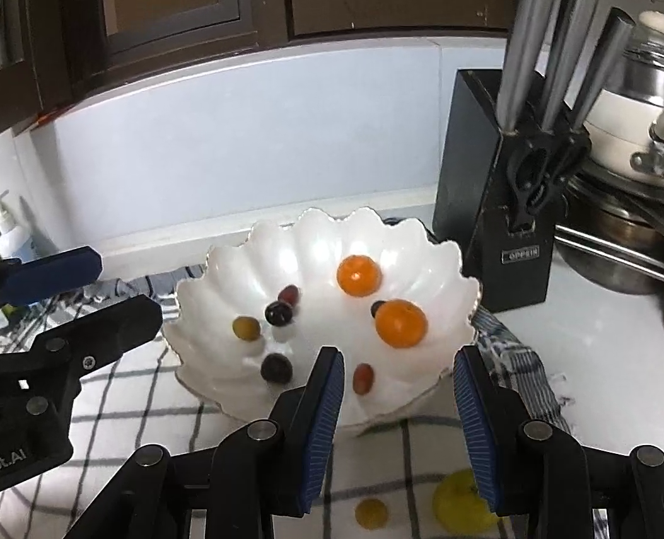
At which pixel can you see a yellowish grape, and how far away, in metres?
[246, 328], 0.375 metres

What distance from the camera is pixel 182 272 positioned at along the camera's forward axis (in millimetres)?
498

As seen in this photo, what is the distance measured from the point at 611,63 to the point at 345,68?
0.949ft

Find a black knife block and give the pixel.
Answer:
(504, 197)

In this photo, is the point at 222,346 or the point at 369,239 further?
the point at 369,239

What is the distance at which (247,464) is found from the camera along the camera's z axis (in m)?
0.071

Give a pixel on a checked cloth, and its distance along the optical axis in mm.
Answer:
(141,399), 345 mm

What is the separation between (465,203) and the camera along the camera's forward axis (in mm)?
351

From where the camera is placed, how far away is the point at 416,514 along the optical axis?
23.1 centimetres

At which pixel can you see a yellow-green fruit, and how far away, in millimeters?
[460, 503], 199 millimeters

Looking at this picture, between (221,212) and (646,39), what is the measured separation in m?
0.557

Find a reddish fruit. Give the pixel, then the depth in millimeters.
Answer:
[363,378], 315 millimeters

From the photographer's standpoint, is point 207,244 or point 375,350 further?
point 207,244

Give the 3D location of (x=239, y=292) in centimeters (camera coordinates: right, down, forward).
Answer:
(-10.2, 2.5, 41.9)

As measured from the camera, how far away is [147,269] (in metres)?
0.510

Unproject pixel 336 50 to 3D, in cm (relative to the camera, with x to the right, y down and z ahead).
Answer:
(-0.3, -24.8, 39.3)

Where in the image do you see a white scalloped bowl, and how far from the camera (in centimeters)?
(431,266), 38.2 centimeters

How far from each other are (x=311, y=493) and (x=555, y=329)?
355 millimetres

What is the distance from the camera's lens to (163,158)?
1.454ft

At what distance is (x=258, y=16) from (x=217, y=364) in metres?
0.407

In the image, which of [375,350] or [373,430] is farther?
[375,350]

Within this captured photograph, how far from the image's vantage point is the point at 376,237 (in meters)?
0.432

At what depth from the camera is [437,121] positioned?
1.460 feet
